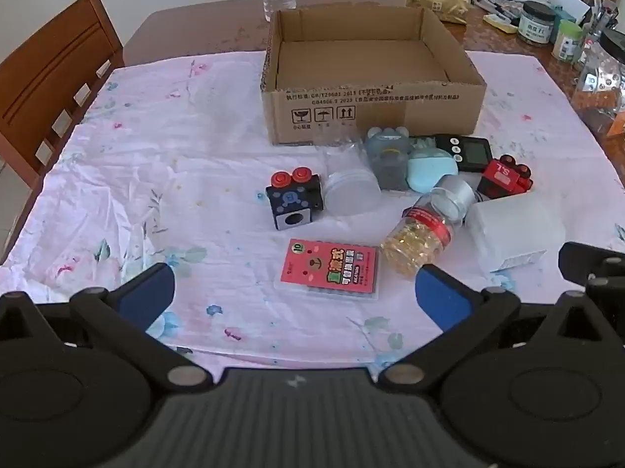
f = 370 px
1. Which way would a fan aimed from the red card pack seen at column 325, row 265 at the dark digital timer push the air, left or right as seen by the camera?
right
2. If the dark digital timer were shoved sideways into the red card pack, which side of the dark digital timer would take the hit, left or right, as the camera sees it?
left
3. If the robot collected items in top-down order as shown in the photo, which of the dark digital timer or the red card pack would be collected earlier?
the dark digital timer
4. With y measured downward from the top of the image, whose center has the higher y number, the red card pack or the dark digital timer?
the red card pack
